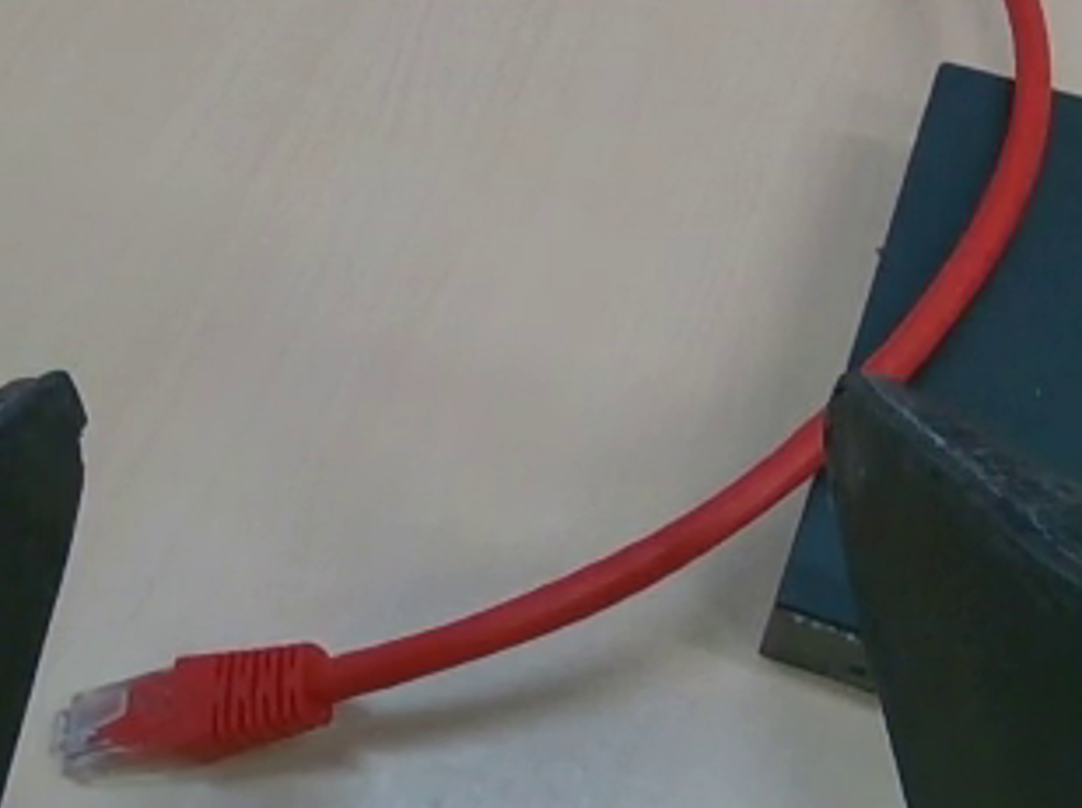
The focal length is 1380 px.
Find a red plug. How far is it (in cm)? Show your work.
Position in the image: (204, 708)
Edges: (184, 660), (199, 760)
Apparent size = sqrt((199 - 184)**2 + (760 - 660)**2) = 101 px
Actual size ~ 1.4 cm
Depth = focal length * actual size / apparent size = 1380 * 1.4 / 101 = 19.1 cm
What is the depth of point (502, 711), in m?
0.20
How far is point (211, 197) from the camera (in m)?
0.26
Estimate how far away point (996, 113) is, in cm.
22.7
